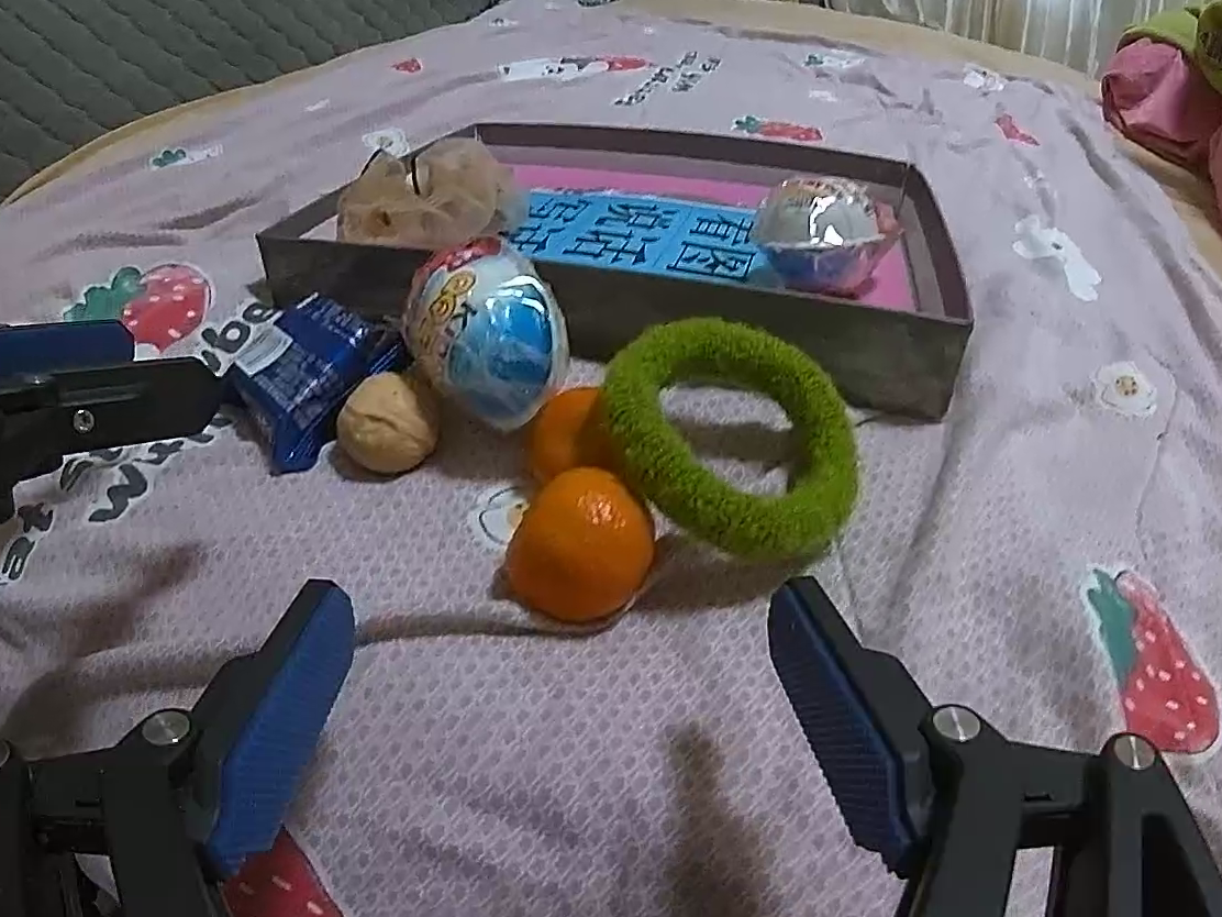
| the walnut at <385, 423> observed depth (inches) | 8.1 |
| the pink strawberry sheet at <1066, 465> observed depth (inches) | 7.5 |
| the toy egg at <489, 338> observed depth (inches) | 7.6 |
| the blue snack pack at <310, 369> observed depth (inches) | 8.7 |
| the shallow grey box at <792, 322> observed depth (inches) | 8.5 |
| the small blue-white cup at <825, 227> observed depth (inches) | 9.2 |
